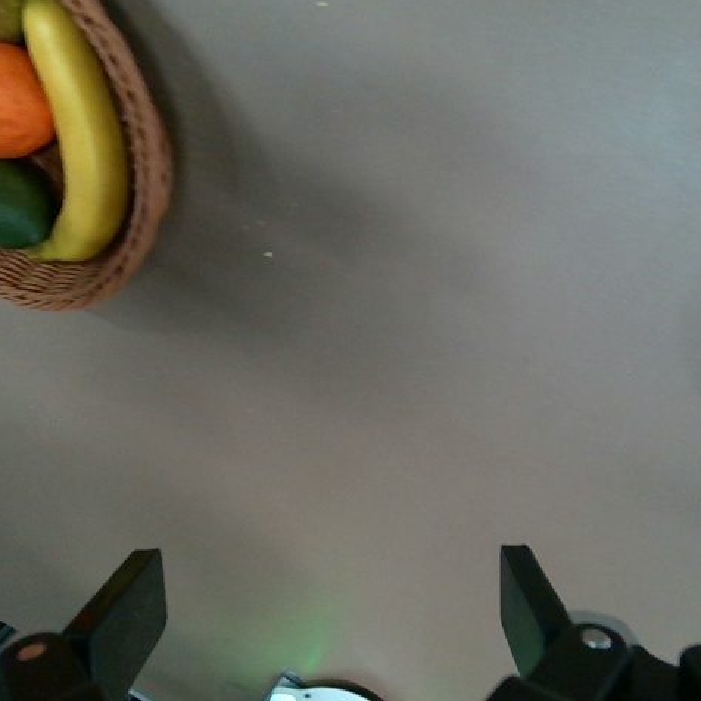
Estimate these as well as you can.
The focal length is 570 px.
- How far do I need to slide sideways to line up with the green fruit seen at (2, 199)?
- left 255 millimetres
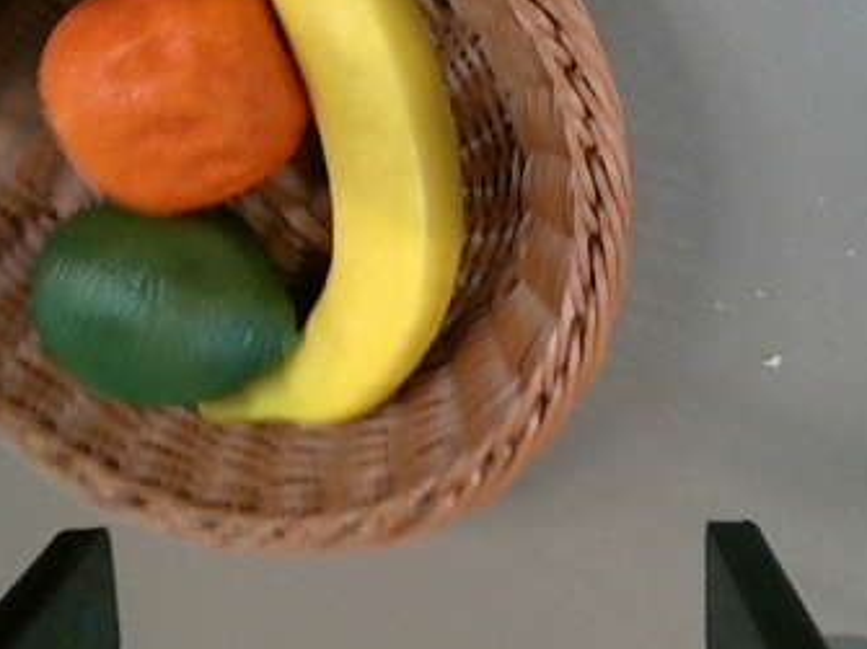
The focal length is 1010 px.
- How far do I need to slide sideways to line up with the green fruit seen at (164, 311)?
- left 80 millimetres
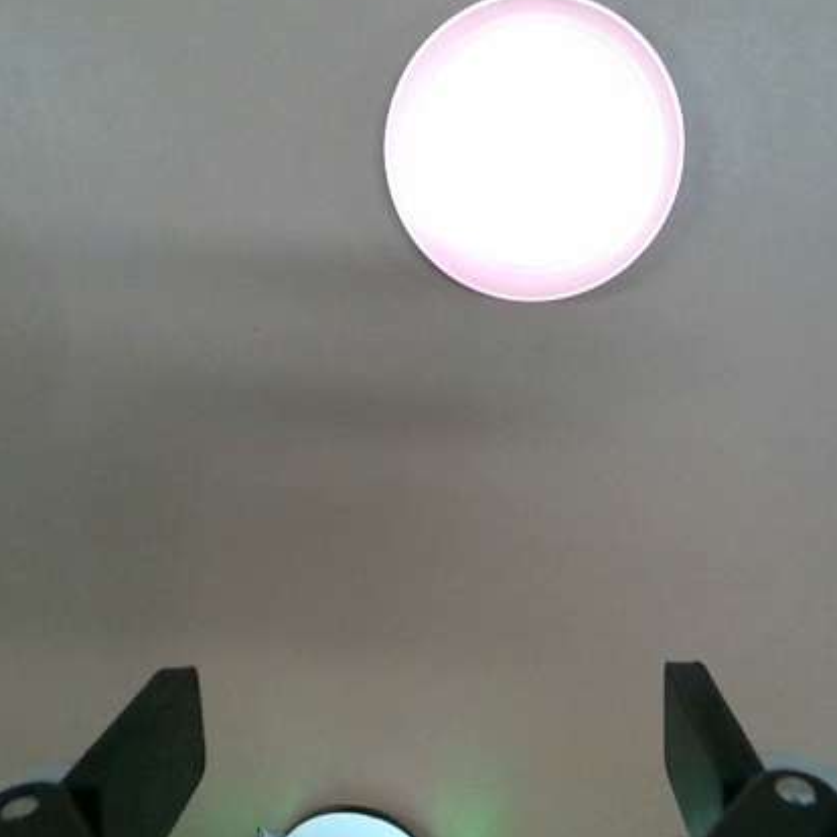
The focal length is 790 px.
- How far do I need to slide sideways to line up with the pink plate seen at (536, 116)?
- right 48 millimetres
